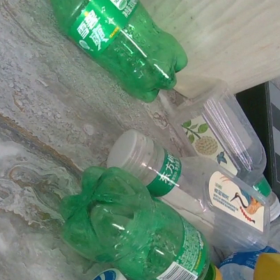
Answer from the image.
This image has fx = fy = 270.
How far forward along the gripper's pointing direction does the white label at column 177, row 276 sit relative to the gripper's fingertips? Approximately 0.066 metres
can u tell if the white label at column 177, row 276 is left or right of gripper Right
